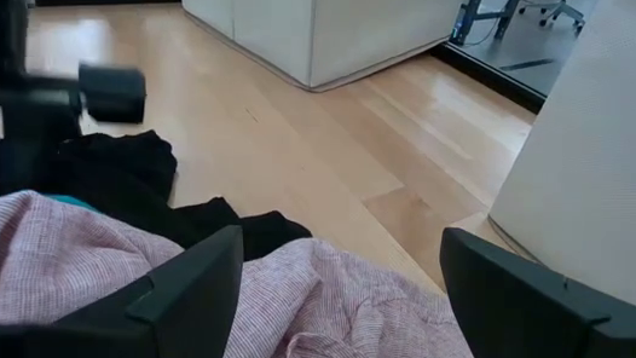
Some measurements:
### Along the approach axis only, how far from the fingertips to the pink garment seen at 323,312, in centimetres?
4 cm.

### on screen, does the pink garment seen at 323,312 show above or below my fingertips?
Below.

